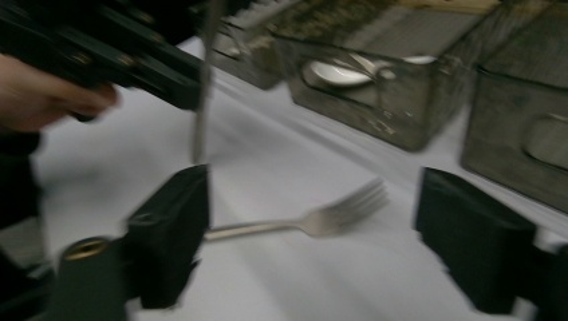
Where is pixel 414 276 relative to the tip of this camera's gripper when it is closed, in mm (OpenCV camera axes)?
(64, 58, 50)

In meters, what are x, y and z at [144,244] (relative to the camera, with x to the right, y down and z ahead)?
(-0.029, 0.018, 0.061)

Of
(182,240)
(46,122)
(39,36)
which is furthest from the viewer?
(46,122)

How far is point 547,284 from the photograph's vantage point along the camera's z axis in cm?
6.0

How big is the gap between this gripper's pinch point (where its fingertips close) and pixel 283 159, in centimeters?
14.2

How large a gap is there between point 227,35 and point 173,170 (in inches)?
6.52

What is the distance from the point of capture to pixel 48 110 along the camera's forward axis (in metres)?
0.221

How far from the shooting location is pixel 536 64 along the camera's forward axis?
22.0 centimetres

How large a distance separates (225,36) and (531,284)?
345 mm

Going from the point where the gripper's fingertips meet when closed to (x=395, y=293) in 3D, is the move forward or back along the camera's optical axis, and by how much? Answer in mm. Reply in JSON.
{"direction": "forward", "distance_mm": 46}

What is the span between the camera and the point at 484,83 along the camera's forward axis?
0.510 ft

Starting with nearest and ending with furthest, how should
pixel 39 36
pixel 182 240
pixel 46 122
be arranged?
pixel 182 240, pixel 39 36, pixel 46 122

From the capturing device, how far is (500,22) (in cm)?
20.8

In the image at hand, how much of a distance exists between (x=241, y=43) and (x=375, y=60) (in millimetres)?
175

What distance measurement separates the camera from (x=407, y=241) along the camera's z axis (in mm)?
177

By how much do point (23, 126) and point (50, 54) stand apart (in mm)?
97

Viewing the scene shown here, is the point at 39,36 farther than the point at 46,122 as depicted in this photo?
No

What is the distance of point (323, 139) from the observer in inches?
10.17

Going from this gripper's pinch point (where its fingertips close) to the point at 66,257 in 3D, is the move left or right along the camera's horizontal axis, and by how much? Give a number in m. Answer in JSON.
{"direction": "left", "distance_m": 0.052}

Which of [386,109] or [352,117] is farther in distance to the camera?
[352,117]

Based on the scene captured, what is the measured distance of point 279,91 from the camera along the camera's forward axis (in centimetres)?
33.4

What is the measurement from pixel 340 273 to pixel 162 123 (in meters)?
0.279

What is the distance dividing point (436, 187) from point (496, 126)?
0.386 ft

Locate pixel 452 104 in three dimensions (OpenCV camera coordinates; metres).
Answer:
(0.127, -0.042, 0.218)

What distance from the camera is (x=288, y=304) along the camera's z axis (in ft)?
0.557

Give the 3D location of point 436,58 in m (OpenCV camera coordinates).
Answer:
(0.089, -0.060, 0.169)

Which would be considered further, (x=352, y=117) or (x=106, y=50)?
(x=352, y=117)
